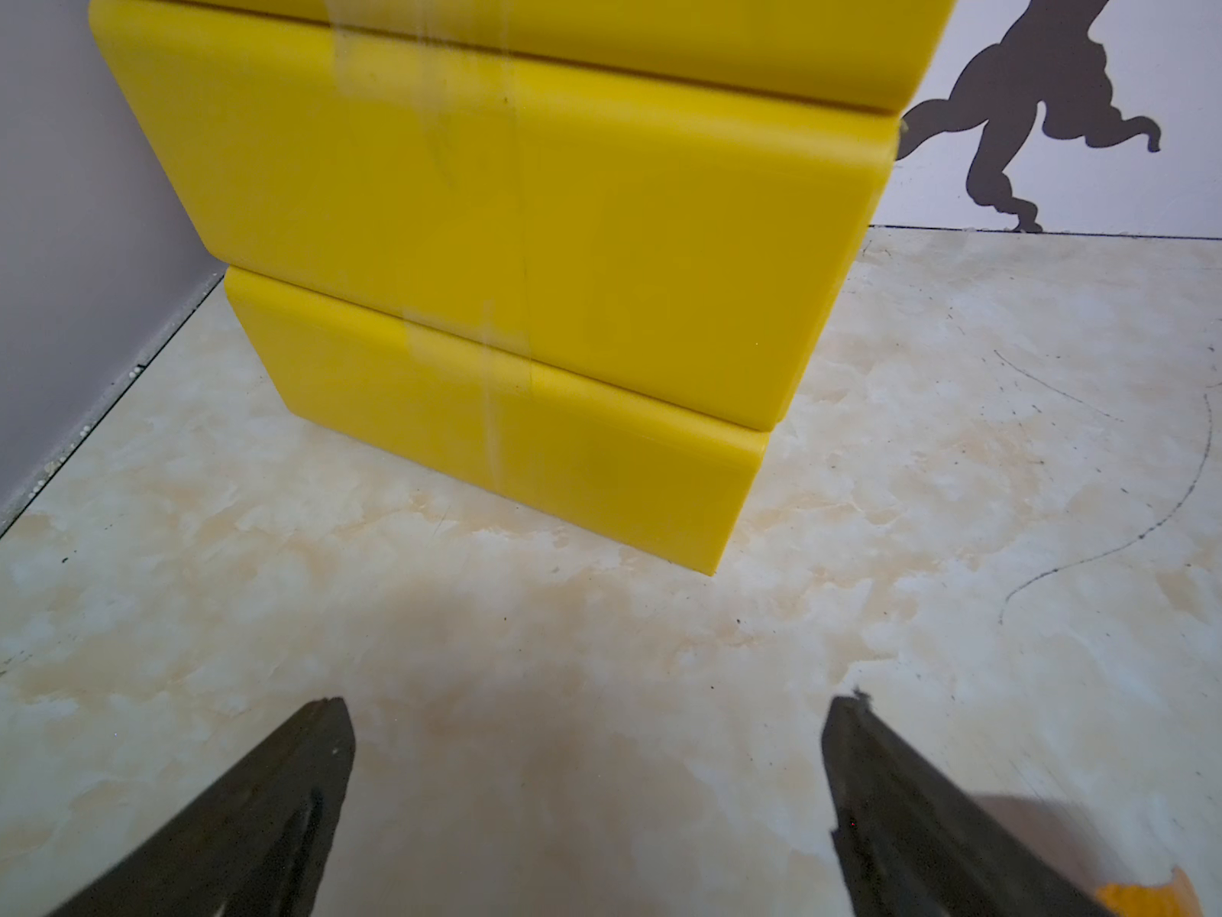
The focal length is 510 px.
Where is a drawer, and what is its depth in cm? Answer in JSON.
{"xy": [612, 224], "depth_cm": 11.7}
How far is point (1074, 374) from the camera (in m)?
0.280
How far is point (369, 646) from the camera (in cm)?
17.9
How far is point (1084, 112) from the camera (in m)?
0.376
